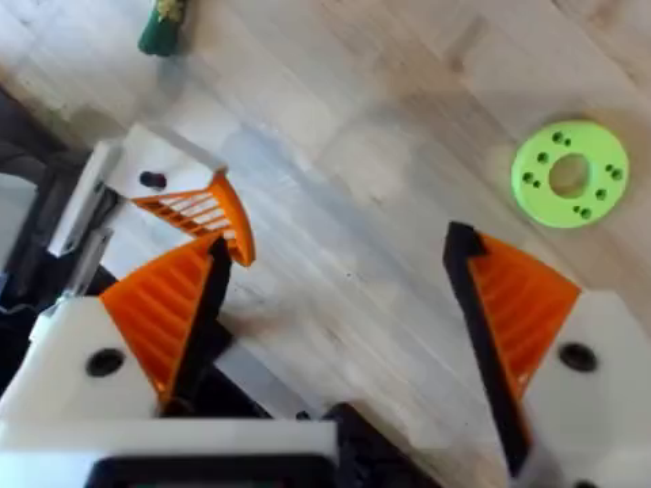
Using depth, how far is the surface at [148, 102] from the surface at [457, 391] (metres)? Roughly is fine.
Roughly 0.40 m.
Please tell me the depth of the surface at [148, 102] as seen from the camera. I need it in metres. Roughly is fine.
Roughly 0.46 m.
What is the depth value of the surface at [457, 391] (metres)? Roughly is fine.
Roughly 0.48 m.
